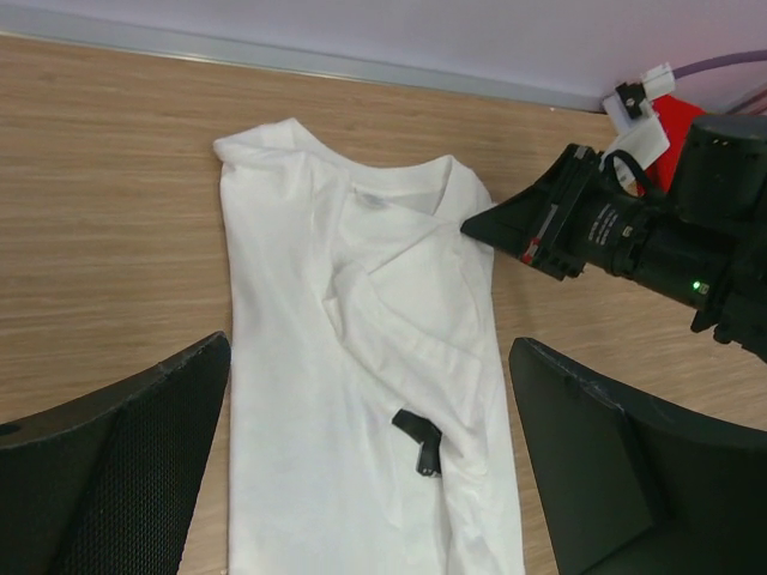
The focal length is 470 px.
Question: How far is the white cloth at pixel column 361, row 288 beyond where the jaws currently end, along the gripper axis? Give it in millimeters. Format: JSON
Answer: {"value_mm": 168}

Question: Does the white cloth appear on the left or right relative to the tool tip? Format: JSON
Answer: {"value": "left"}

